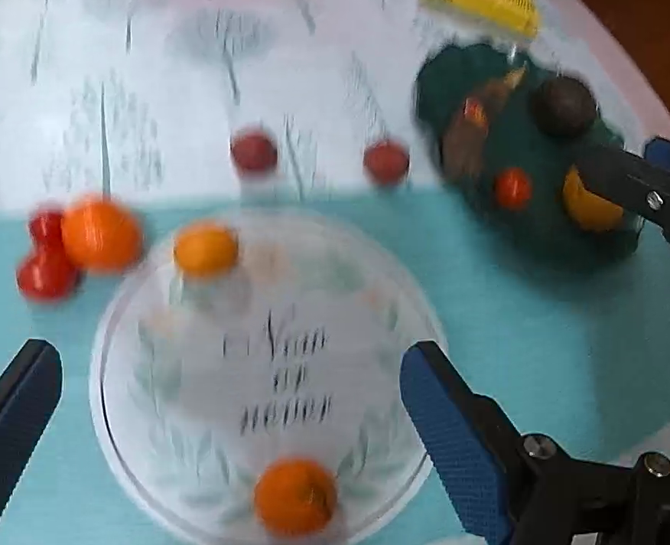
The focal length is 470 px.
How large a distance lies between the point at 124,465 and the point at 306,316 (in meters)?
0.129

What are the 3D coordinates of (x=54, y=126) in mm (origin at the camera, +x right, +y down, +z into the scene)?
(-196, -102, 279)

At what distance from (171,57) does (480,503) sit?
0.368 meters

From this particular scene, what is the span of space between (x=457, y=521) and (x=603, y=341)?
0.177 metres

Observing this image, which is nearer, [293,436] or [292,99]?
[293,436]

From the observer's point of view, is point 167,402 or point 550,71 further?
point 550,71

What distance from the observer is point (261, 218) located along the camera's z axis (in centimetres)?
28.9

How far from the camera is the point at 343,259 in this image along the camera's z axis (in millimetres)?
291

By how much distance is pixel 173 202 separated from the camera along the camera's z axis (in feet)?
0.912

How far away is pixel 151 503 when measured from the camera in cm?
20.4

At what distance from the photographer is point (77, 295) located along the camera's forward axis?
237 millimetres

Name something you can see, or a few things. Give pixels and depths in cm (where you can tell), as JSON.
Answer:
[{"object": "clear glass plate", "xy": [152, 313]}, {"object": "small orange", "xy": [204, 249], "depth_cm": 24.2}]

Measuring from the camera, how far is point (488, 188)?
0.337 metres

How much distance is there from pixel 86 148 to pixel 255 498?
9.63 inches

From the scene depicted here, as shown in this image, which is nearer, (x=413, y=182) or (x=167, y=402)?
(x=167, y=402)

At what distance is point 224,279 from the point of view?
26.5 cm

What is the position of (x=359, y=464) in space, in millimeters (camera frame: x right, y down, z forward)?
(17, 103, 241)

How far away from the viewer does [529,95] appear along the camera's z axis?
0.407 metres
